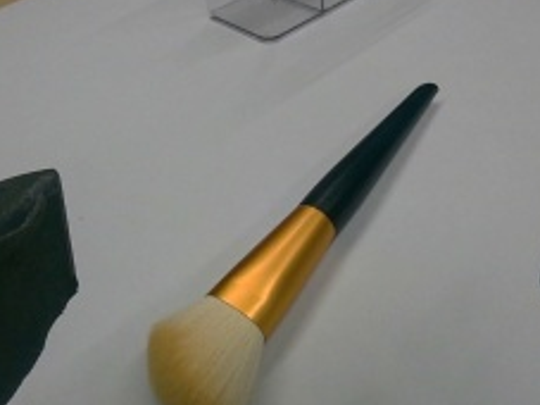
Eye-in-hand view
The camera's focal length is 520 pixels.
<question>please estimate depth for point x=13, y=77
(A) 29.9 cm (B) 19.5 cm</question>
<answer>(A) 29.9 cm</answer>
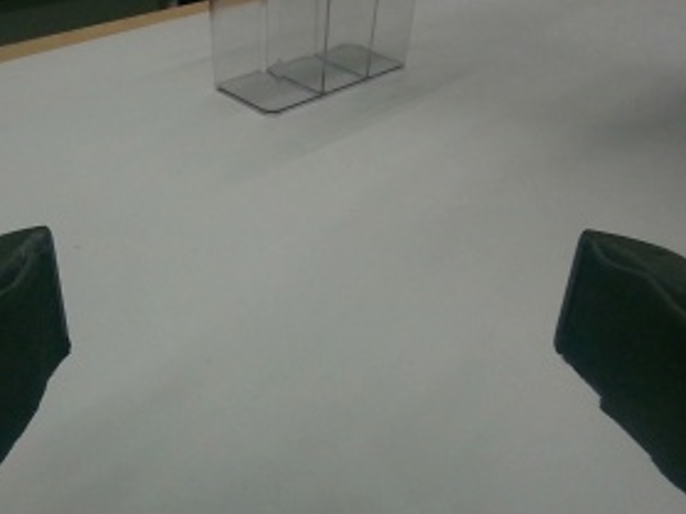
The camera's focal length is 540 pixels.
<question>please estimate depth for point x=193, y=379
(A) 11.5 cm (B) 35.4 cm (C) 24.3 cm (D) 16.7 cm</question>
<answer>(D) 16.7 cm</answer>
